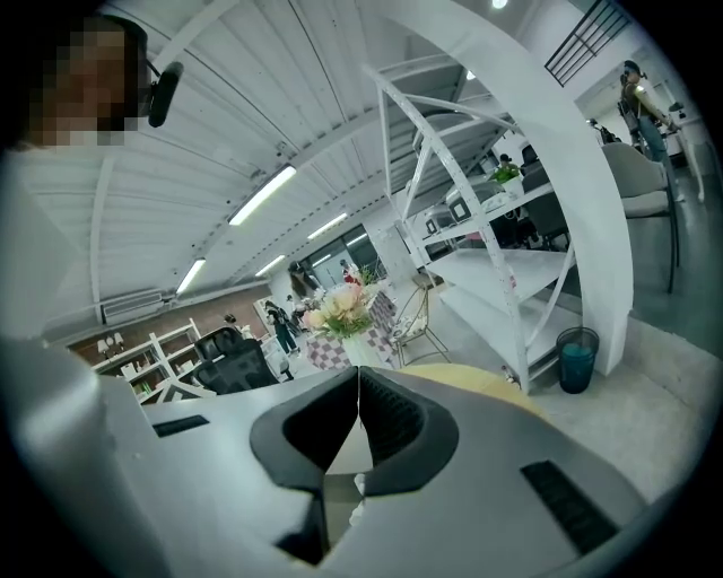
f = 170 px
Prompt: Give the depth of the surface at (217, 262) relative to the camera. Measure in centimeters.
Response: Estimated at 340.2 centimeters.

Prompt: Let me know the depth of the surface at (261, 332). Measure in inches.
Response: Looks like 184.9 inches.

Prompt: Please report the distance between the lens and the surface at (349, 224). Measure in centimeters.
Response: It's 467.5 centimeters away.

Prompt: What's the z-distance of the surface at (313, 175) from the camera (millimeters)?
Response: It's 2655 millimeters away.

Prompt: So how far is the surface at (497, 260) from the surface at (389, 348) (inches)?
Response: Around 36.1 inches.

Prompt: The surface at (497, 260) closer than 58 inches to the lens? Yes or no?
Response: yes

